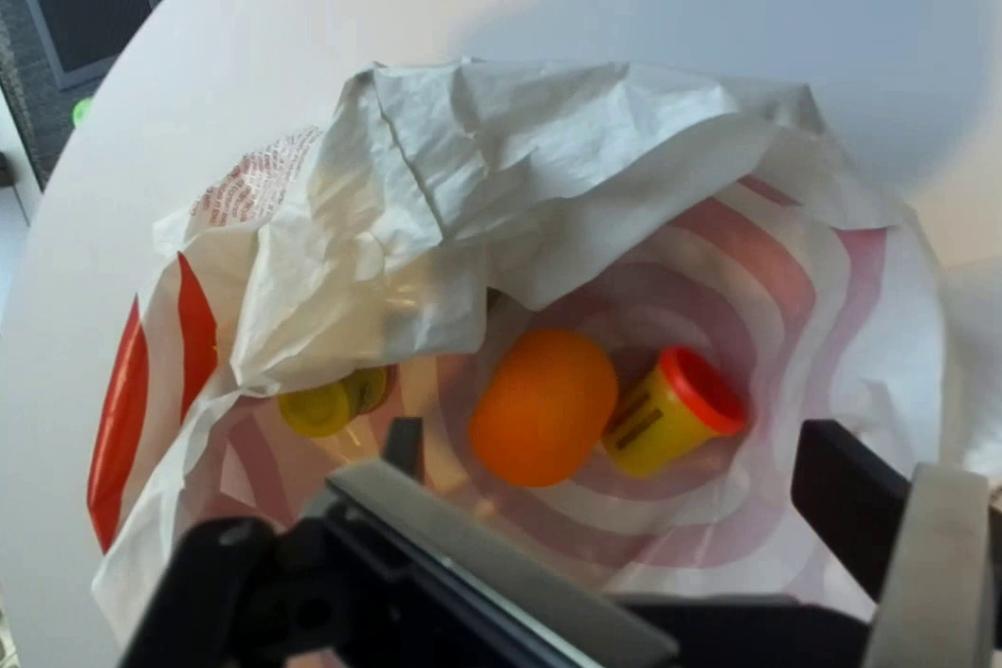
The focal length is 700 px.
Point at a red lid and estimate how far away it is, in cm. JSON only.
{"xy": [705, 392], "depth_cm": 30.3}
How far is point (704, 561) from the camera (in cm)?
35.3
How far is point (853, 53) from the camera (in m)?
0.294
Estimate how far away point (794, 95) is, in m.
0.214
